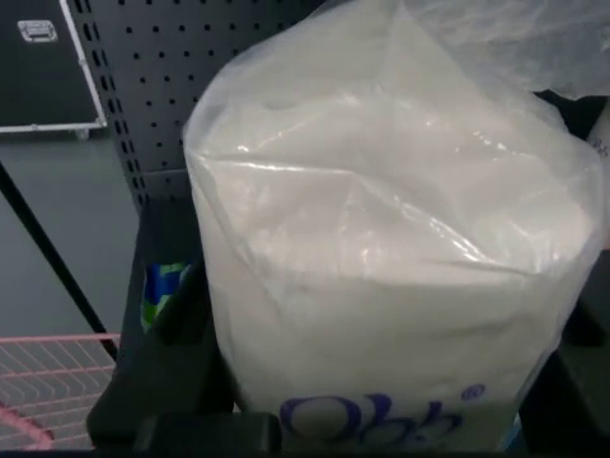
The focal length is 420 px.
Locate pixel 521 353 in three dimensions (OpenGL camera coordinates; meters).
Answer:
(0.041, -0.024, -0.076)

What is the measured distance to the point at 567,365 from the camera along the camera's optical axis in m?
0.08

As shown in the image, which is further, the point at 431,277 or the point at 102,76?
the point at 102,76

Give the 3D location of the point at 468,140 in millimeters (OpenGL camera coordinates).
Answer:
(30, 16, -74)

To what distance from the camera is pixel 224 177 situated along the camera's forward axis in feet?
0.24

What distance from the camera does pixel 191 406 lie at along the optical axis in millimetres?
78

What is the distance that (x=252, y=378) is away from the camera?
85 mm

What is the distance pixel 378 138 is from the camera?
0.07 m

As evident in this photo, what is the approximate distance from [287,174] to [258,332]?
3.0 centimetres

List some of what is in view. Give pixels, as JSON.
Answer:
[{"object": "black flight case", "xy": [5, 64]}]

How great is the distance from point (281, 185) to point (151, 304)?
0.33 meters

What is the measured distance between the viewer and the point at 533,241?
2.64 inches

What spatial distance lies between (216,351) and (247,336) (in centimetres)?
1.5

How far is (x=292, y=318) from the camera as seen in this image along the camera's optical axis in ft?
0.24

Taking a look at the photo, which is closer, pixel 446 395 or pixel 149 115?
pixel 446 395

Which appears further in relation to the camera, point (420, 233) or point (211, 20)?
point (211, 20)

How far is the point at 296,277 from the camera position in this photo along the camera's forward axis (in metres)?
0.07
